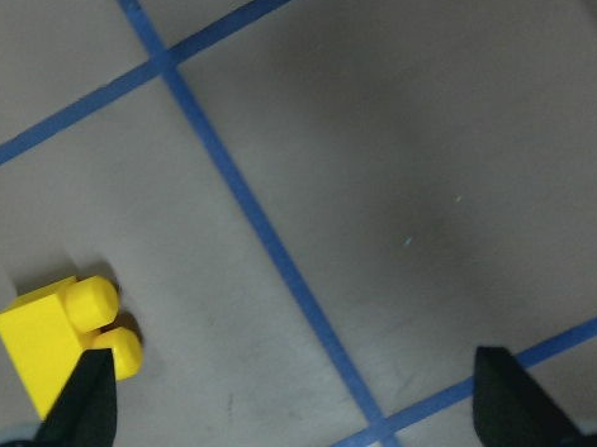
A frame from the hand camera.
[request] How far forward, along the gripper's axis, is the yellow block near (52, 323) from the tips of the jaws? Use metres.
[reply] 0.137m
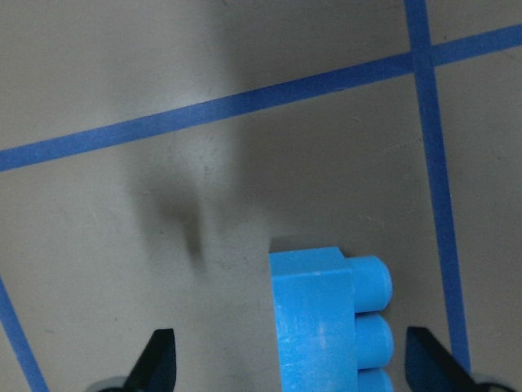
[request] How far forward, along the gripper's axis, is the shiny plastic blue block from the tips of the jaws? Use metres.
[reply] 0.020m
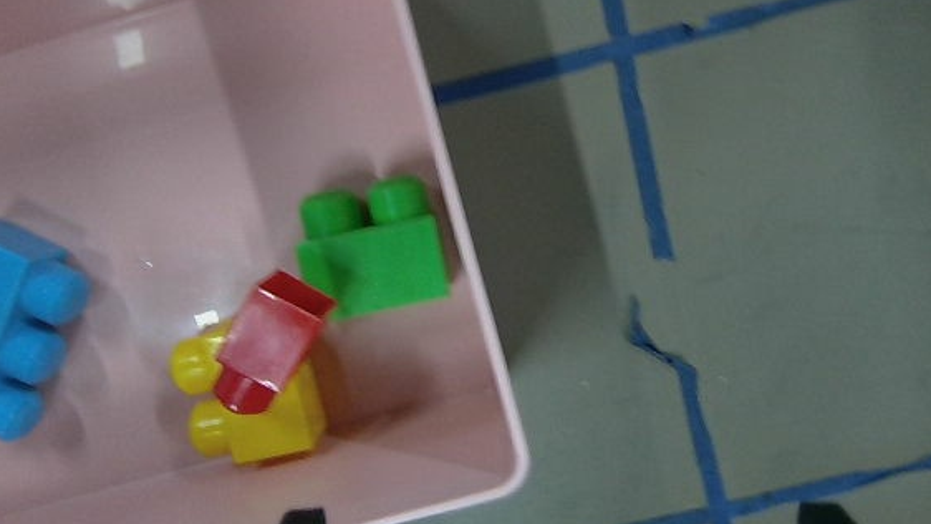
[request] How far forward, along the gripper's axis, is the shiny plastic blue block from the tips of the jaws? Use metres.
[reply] 0.189m
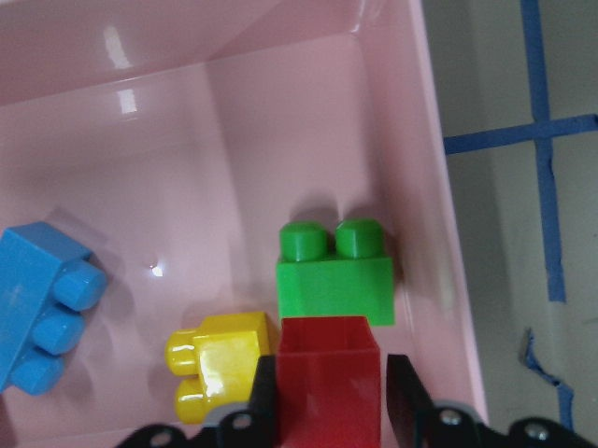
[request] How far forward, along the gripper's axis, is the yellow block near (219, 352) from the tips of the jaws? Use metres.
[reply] 0.082m
